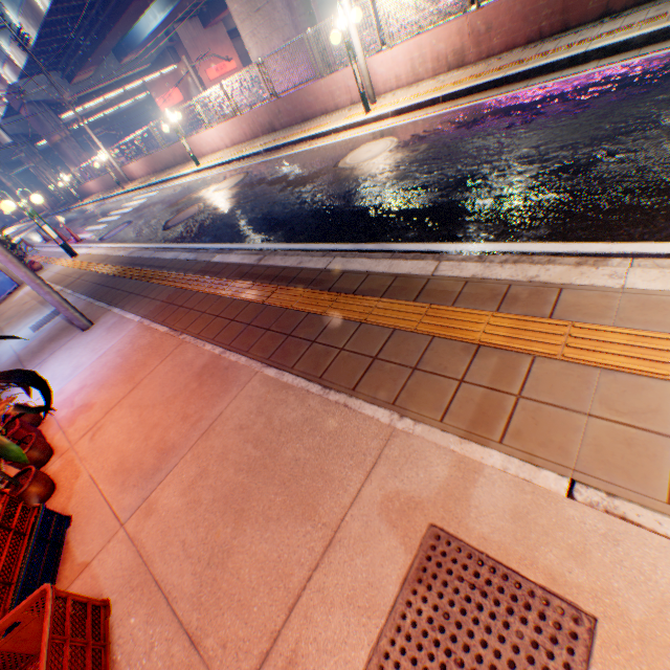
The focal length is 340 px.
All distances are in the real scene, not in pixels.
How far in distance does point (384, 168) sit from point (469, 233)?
3383mm

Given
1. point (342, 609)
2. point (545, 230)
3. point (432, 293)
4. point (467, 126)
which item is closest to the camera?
point (342, 609)

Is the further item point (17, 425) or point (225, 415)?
point (17, 425)

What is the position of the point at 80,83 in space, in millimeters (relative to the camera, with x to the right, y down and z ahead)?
(-24077, -23780, 31641)

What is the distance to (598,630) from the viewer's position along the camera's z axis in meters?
1.24

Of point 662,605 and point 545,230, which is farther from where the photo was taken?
point 545,230

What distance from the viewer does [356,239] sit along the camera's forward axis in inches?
186

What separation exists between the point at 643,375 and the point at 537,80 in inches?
290

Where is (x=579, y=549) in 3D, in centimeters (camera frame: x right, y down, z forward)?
(103, 90, 142)

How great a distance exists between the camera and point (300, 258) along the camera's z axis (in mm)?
4484

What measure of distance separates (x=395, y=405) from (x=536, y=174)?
368cm

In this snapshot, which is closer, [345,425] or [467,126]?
[345,425]

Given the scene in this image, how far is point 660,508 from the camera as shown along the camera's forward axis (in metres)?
1.41

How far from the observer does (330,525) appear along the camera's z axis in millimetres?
1881

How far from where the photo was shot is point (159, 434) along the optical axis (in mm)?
3012

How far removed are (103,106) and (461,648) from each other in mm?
62087

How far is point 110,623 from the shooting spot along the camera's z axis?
1967 millimetres

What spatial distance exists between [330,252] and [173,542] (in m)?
3.70

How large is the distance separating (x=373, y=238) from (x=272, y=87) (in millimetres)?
11391

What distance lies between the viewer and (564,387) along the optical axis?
1.92m

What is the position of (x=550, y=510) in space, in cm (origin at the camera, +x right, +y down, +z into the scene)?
(99, 81, 155)

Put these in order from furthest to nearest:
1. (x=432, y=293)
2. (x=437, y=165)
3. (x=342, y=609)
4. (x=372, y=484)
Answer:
(x=437, y=165) > (x=432, y=293) > (x=372, y=484) > (x=342, y=609)

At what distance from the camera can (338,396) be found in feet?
8.27
